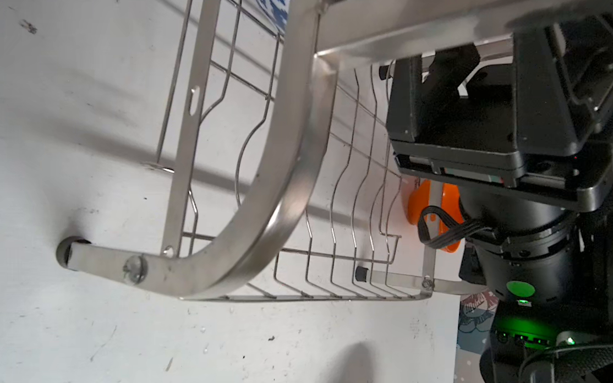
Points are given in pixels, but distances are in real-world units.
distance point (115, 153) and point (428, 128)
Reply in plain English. Straight line: 17.2 centimetres.
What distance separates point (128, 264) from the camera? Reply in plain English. Point (128, 264) sits about 12.9 centimetres away.
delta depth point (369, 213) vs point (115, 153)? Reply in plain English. Depth difference is 24.5 centimetres.
